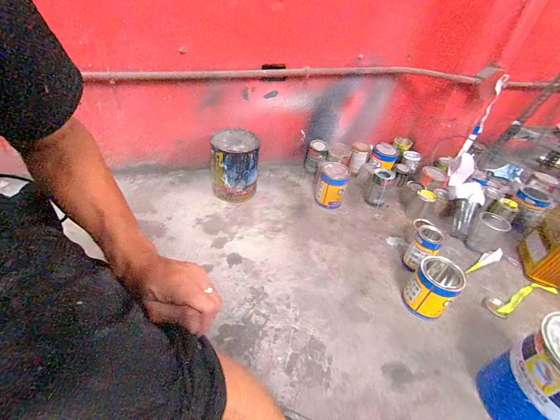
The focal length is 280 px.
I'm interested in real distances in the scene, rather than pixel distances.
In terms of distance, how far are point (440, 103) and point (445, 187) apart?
0.332 m

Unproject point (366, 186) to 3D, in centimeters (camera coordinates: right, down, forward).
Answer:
(34.5, -9.5, 111.6)

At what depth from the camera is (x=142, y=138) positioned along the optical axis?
3.155 feet

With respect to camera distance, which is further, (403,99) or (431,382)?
(403,99)

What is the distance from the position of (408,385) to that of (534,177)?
1071 mm

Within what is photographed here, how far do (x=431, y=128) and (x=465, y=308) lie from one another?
2.446 feet

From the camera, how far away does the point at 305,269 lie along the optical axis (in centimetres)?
80.6

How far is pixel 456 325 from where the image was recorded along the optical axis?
2.318 feet

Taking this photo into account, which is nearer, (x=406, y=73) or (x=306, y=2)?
(x=306, y=2)

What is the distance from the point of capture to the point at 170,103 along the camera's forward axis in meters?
0.920

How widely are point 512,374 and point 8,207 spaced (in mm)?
943

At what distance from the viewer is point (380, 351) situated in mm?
638

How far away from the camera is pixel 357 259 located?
85.5 centimetres

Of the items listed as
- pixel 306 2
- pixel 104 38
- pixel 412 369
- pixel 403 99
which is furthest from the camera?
pixel 403 99

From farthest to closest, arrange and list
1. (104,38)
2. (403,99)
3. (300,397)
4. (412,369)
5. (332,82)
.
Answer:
(403,99) > (332,82) > (104,38) > (412,369) > (300,397)

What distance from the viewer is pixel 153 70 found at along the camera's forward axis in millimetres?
837

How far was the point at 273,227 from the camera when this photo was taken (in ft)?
3.038

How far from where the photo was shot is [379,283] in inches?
31.26

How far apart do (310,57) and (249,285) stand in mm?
797

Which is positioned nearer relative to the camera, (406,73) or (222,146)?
(222,146)

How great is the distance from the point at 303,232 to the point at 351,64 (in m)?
0.614

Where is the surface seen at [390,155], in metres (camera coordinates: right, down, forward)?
(0.440, -0.218, 1.116)

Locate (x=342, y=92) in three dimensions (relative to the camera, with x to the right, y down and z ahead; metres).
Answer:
(0.236, -0.443, 1.057)
